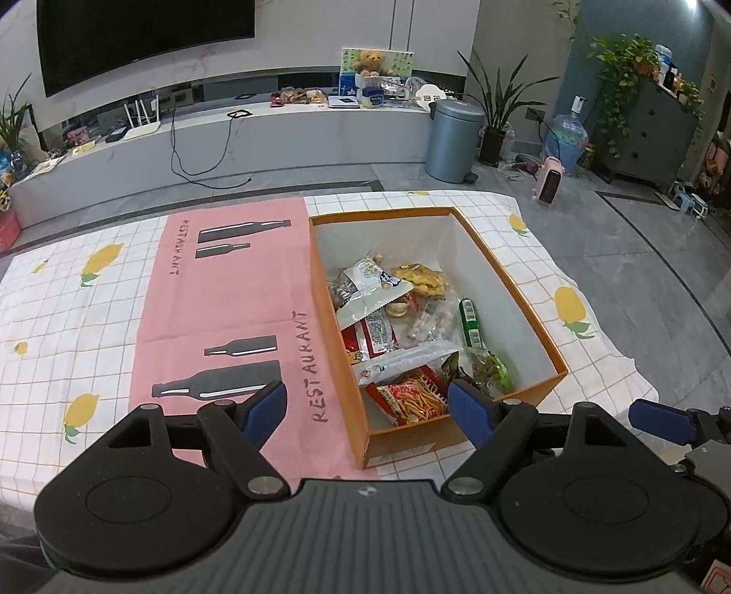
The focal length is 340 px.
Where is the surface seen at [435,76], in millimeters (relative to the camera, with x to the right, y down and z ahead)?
(380, -1267, 1548)

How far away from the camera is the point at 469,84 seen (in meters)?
1.603

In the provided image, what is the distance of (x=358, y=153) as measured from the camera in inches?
61.54

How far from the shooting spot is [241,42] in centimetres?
118.1

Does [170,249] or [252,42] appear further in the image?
[252,42]

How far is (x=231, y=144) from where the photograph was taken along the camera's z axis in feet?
4.455

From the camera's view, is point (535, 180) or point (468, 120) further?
point (535, 180)

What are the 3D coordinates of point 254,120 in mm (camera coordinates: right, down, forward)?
(-504, -829, 1304)

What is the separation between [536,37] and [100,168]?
2.510 metres

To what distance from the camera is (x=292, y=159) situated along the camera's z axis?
150.6 centimetres

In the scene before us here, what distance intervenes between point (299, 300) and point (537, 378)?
1.057ft

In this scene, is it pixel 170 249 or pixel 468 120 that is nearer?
pixel 170 249

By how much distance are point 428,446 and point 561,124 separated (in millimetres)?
2287

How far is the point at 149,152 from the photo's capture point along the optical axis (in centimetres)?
123.8

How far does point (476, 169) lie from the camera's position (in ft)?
5.644

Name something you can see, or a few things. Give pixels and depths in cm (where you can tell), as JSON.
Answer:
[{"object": "lemon-patterned checked tablecloth", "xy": [60, 329]}, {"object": "pink placemat", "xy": [228, 311], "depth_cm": 44.5}, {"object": "yellow snack bag", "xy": [422, 278], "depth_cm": 43.3}, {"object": "white torn packet", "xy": [370, 301], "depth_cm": 39.5}, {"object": "grey bin", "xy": [452, 136], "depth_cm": 140.3}, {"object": "orange cardboard box", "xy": [507, 285], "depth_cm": 36.8}]

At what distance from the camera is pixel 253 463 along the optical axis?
0.068m

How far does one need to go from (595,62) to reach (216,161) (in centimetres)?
246.3
